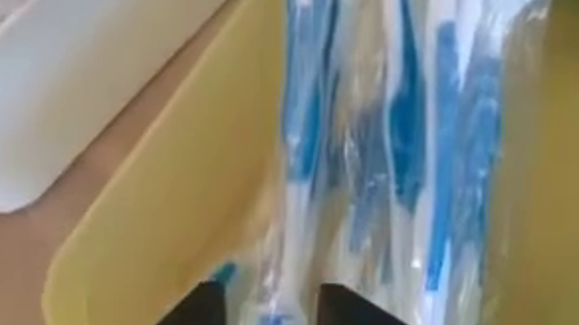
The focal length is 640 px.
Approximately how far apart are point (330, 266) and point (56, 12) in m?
0.108

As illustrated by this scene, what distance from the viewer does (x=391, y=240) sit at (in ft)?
0.545

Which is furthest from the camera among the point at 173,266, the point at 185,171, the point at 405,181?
the point at 173,266

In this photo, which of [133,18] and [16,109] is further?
[133,18]

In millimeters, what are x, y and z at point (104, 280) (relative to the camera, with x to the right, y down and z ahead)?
(-54, 34, 180)

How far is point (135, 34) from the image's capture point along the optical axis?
223mm

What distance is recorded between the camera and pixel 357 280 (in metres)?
0.179

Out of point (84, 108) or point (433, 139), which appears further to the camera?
point (84, 108)

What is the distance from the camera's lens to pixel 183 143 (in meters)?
0.185

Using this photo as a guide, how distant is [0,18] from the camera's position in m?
0.248

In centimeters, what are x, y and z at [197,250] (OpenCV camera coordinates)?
(-3.3, 3.1, 22.5)

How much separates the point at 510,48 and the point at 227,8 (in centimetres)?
12.3

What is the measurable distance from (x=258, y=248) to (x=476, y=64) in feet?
0.254

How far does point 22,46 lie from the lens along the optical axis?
7.17 inches

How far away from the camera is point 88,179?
244mm

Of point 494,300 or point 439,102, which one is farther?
point 494,300

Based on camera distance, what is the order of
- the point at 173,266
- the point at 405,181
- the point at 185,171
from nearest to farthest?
1. the point at 405,181
2. the point at 185,171
3. the point at 173,266

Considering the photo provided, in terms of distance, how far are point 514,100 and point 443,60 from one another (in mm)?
27

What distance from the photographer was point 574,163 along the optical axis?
0.225m

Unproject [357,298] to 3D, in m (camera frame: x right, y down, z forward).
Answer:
(0.010, 0.021, 0.099)

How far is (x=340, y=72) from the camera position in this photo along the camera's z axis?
0.177 meters

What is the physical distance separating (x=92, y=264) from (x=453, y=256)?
0.096m

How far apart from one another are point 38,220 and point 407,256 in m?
0.147
